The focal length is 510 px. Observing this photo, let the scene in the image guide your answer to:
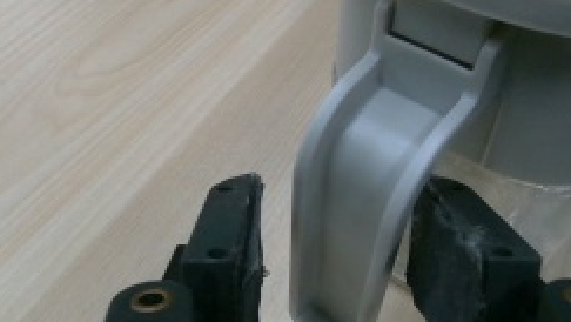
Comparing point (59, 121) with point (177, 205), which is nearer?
point (177, 205)

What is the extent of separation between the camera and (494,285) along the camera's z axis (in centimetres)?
7.2

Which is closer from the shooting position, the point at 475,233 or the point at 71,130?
the point at 475,233

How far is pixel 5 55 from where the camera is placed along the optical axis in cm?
24.9

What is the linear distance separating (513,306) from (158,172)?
152mm

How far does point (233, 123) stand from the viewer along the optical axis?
0.708 feet

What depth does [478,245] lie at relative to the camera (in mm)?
75

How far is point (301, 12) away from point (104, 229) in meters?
0.151

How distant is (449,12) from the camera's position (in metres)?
0.096

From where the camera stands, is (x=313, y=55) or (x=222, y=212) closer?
(x=222, y=212)

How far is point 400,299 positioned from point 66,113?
0.517ft

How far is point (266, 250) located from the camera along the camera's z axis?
176 mm

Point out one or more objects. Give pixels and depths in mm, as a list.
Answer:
- jug handle [363,203]: 87 mm

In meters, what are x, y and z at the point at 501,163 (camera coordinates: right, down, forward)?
(0.044, 0.000, 0.102)

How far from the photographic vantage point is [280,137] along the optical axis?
0.689 feet

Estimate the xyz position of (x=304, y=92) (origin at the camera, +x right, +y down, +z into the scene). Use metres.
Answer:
(0.008, -0.030, 0.228)

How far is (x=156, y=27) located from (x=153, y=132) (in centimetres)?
7.5

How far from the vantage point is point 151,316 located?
66mm
